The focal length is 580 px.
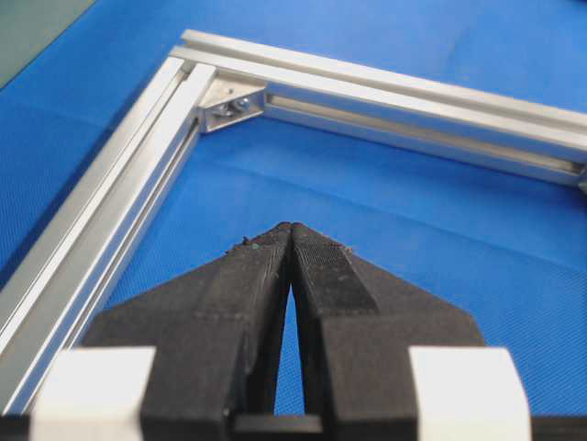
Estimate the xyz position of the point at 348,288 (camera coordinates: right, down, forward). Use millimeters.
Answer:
(10, 11, 91)

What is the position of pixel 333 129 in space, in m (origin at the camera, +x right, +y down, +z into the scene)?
(0.029, -0.050, 0.332)

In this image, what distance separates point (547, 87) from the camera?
37.6cm

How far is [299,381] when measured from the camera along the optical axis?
9.33 inches

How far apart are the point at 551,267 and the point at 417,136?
0.097 metres

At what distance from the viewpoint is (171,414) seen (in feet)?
0.203

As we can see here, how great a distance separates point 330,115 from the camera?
0.330 meters

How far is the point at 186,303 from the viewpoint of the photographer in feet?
0.274

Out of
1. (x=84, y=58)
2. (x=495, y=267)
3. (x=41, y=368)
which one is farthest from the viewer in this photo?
(x=84, y=58)

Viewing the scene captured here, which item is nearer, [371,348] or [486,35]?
[371,348]

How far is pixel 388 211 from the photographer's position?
30.0cm

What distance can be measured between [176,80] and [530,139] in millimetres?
193

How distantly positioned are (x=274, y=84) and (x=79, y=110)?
0.113 m

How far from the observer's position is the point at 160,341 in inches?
2.83

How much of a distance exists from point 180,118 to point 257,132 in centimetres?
4.9

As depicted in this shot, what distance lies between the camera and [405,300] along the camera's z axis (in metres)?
0.084

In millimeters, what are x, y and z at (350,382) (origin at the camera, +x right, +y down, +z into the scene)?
(8, 19, 66)

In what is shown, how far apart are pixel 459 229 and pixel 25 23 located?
295 millimetres

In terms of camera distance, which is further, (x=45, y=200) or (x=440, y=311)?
(x=45, y=200)

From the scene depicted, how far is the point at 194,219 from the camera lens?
0.948ft

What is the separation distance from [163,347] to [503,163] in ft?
0.933

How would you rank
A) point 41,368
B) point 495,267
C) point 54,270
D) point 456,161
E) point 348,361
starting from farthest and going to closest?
point 456,161
point 495,267
point 54,270
point 41,368
point 348,361

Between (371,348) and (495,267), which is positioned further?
(495,267)
